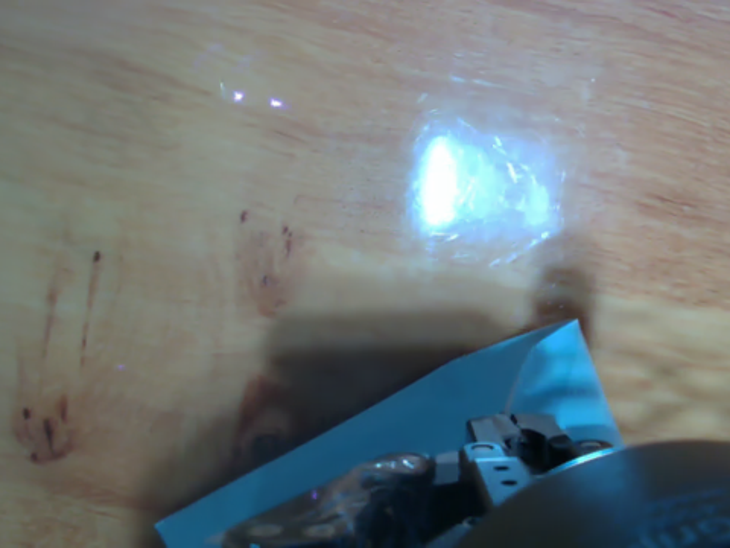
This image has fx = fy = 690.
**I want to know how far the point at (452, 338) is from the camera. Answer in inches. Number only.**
11.7

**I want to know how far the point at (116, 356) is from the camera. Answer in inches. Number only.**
12.0

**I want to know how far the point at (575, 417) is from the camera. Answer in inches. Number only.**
11.5

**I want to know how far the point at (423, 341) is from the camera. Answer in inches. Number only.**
11.8

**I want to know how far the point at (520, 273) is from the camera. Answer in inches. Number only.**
11.7

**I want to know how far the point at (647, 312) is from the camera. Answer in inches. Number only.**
11.6

